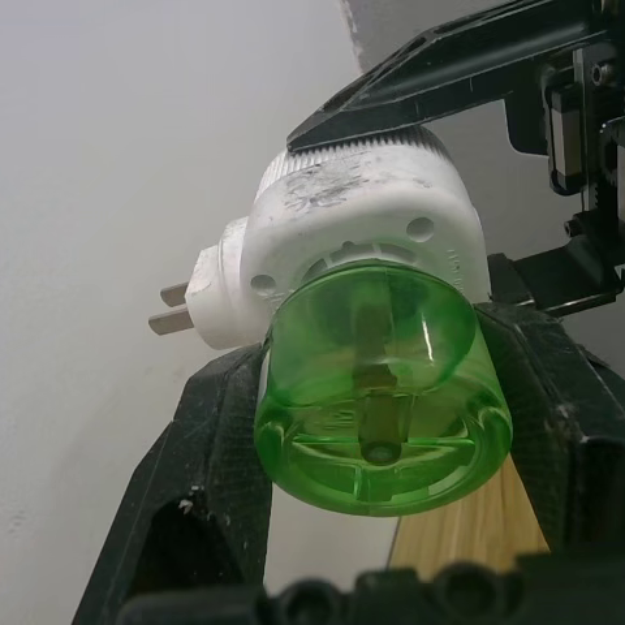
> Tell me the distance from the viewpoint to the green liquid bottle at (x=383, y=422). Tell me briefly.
The depth of the green liquid bottle at (x=383, y=422) is 80 mm.
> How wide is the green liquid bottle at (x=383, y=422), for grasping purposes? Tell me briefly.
The green liquid bottle at (x=383, y=422) is roughly 38 mm across.
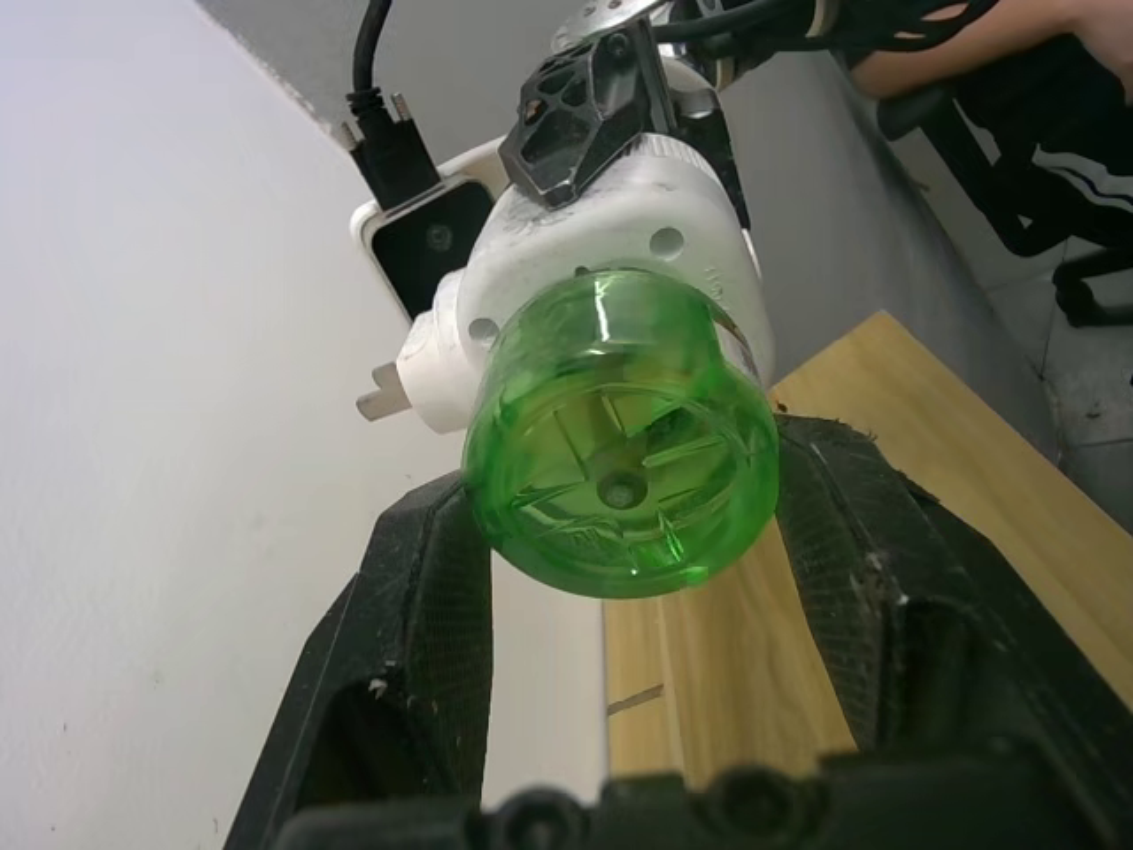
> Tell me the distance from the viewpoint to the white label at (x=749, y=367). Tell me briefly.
The depth of the white label at (x=749, y=367) is 97 mm.
